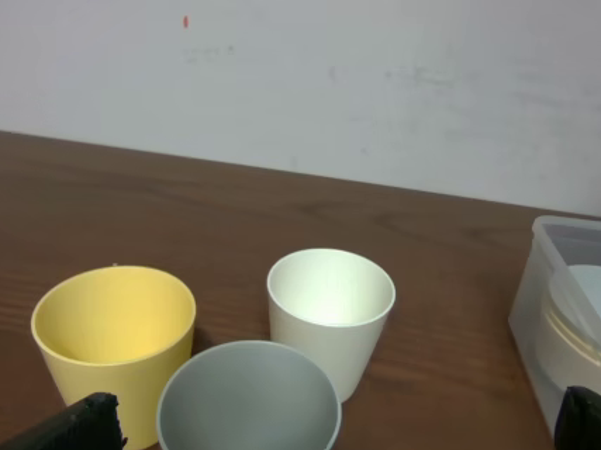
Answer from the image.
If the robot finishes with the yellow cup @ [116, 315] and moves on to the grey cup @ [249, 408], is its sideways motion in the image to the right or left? right
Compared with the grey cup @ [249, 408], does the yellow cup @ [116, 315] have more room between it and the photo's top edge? no
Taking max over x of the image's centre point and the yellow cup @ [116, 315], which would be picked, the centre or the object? the centre
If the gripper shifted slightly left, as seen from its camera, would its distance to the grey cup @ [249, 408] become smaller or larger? smaller
